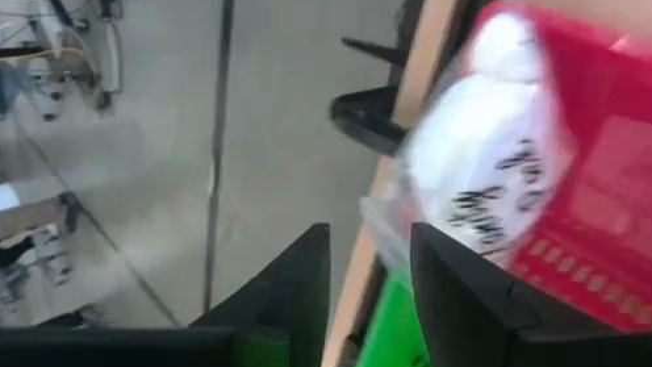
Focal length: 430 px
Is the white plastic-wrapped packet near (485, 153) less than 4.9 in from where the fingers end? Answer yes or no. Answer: Yes.
